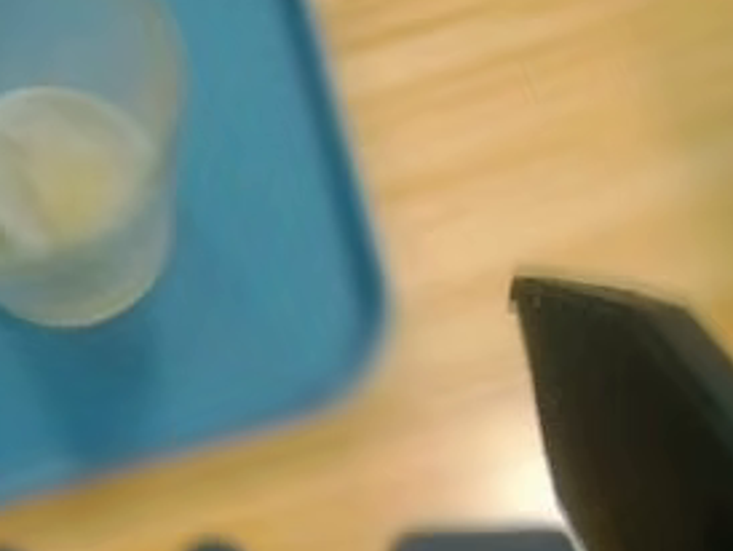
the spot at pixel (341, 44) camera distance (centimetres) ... 25.6
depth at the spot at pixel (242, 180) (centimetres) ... 23.9
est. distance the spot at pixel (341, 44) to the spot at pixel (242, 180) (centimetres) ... 5.3
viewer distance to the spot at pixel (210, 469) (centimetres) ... 22.3
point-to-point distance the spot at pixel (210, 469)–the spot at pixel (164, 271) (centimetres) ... 6.0
